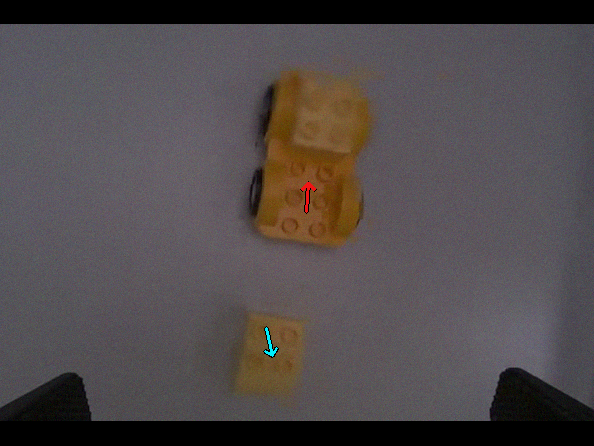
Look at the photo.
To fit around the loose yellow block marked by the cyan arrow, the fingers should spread 37 mm.
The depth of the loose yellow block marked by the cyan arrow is 231 mm.
